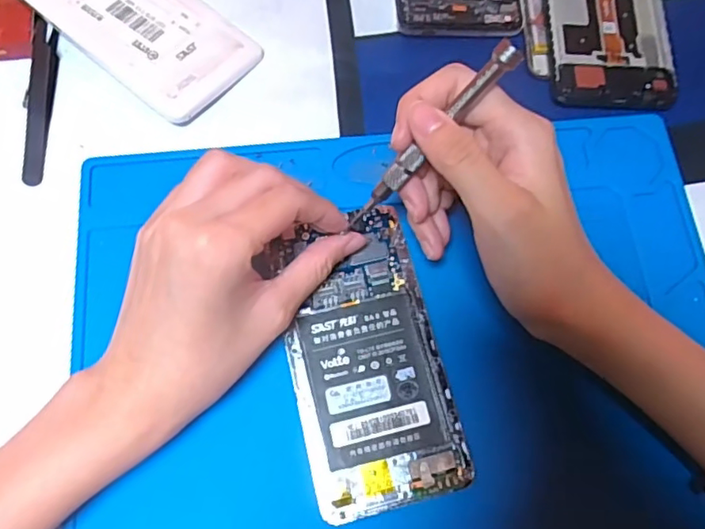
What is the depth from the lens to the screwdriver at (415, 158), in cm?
24.0
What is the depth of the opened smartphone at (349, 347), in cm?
27.1
